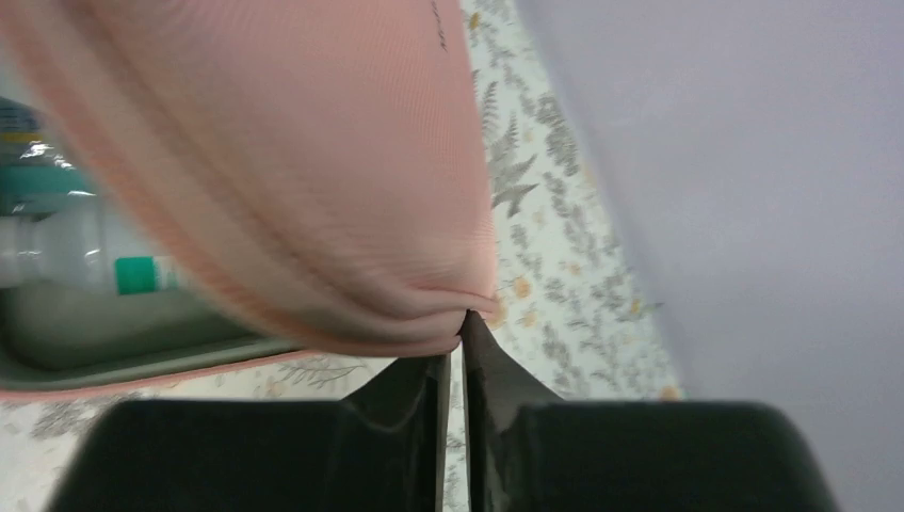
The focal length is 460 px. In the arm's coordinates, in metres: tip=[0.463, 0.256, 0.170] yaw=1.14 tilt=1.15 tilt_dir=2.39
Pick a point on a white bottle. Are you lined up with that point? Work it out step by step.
White bottle: pixel (80, 250)
Spot straight below the gripper: (302, 329)
Offset right in the picture ≈ -0.108 m
Offset up in the picture ≈ 0.031 m
Picture right, in the arm's axes = (cos(yaw), sin(yaw)) = (cos(1.14), sin(1.14)) = (0.418, 0.909)
Picture up, in the arm's axes = (-sin(yaw), cos(yaw)) = (-0.909, 0.418)
Move = offset right × picture right + offset up × picture up = -0.108 × (0.418, 0.909) + 0.031 × (-0.909, 0.418) = (-0.073, -0.085) m
Goal = tip + move = (0.463, 0.256) + (-0.073, -0.085) = (0.390, 0.171) m
Distance to move = √((-0.073)² + (-0.085)²) = 0.112 m
Lined up (within 0.02 m)? 0.112 ≥ 0.02, so no
